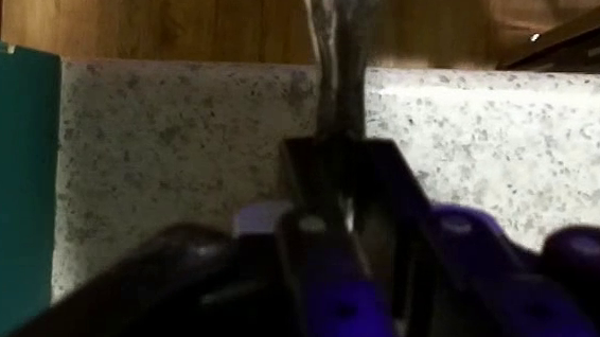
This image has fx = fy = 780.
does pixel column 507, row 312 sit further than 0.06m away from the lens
yep
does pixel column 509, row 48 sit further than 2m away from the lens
nope
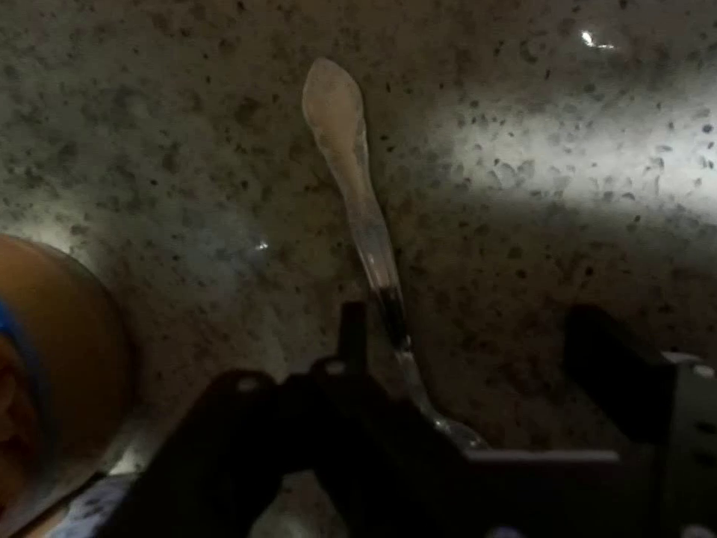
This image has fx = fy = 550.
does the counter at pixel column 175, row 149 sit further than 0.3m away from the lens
nope
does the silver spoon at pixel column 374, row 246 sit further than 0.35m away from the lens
nope
